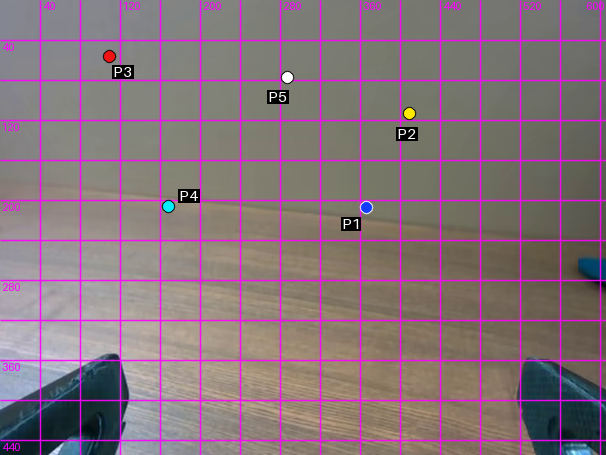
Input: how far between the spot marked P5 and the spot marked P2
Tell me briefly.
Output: The distance is about 177 mm.
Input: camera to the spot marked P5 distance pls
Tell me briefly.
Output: Roughly 574 mm.
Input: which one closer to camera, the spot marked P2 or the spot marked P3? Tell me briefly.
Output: Closer: the spot marked P2
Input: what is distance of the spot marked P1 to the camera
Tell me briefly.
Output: It's 623 mm away.
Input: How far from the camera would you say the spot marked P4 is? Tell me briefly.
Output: Close to 700 mm.
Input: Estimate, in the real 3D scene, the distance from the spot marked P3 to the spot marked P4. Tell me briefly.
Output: Close to 245 mm.
